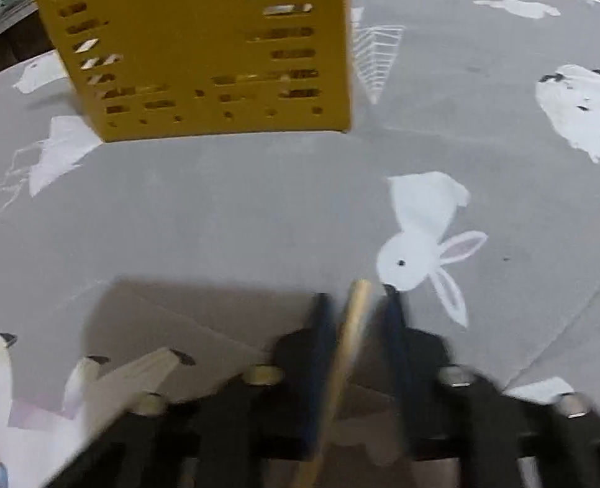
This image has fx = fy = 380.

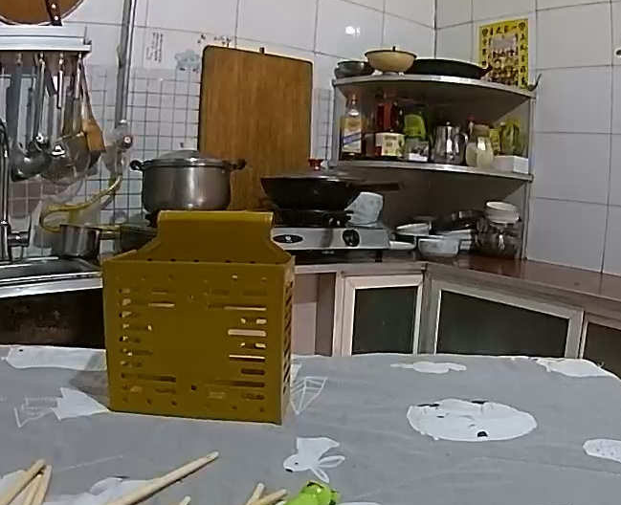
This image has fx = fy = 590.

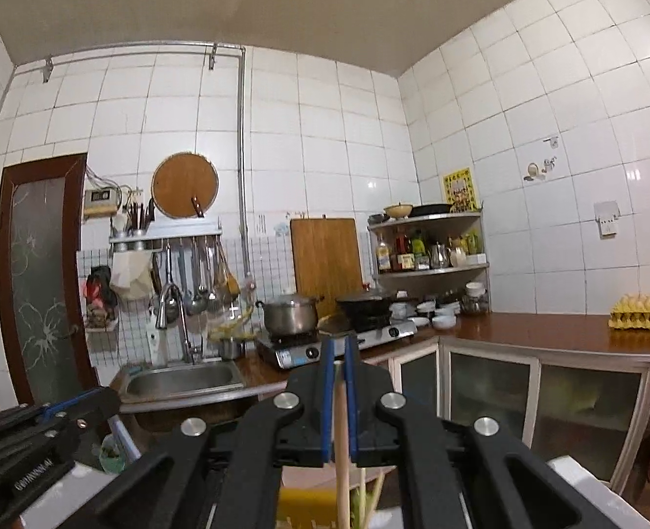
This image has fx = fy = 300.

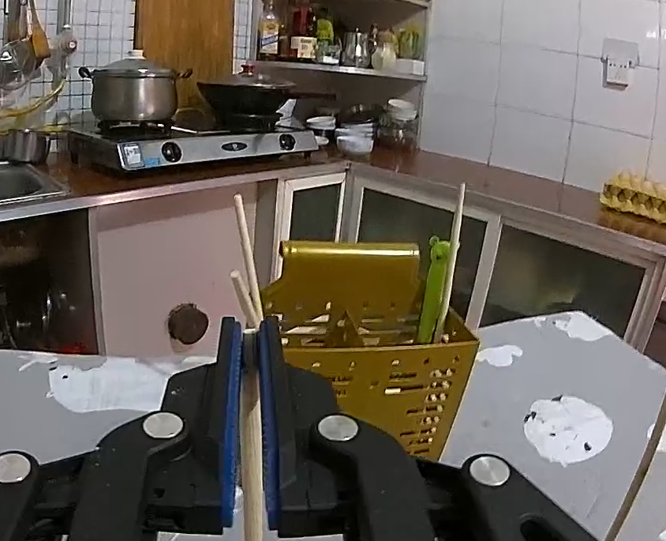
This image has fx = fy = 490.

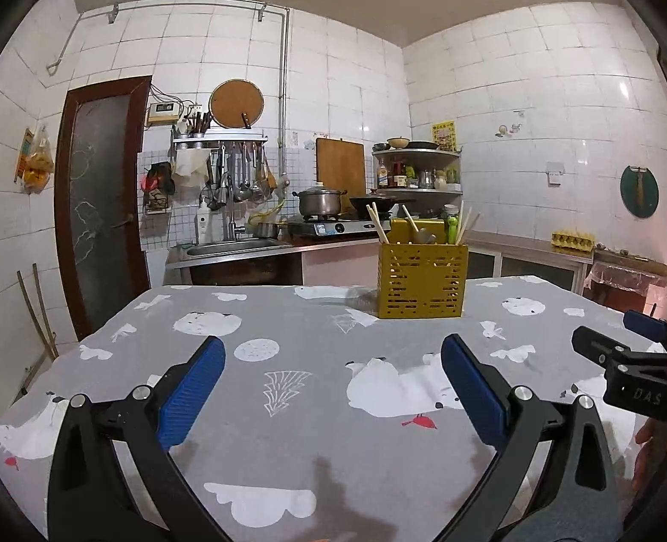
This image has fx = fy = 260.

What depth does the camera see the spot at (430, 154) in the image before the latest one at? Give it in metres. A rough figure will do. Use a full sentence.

The range from the camera to the spot at (430, 154) in the image before the latest one is 1.95 m.

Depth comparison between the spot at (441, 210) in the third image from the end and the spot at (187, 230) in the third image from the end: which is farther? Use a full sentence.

Between the spot at (441, 210) in the third image from the end and the spot at (187, 230) in the third image from the end, the one lying at greater depth is the spot at (441, 210) in the third image from the end.

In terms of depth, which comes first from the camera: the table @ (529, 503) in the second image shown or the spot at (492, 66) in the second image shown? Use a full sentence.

In the depth comparison of the table @ (529, 503) in the second image shown and the spot at (492, 66) in the second image shown, the closer one is the table @ (529, 503) in the second image shown.

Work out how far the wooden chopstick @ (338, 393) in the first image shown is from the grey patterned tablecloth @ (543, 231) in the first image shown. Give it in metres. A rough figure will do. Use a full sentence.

The wooden chopstick @ (338, 393) in the first image shown and the grey patterned tablecloth @ (543, 231) in the first image shown sit about 0.10 m from each other.

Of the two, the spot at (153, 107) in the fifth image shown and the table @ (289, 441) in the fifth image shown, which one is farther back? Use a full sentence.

Between the spot at (153, 107) in the fifth image shown and the table @ (289, 441) in the fifth image shown, the greater distance from the camera belongs to the spot at (153, 107) in the fifth image shown.

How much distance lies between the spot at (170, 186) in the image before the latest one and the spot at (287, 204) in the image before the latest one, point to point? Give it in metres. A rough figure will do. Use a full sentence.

The spot at (287, 204) in the image before the latest one lies at a distance from the spot at (170, 186) in the image before the latest one of about 0.44 m.

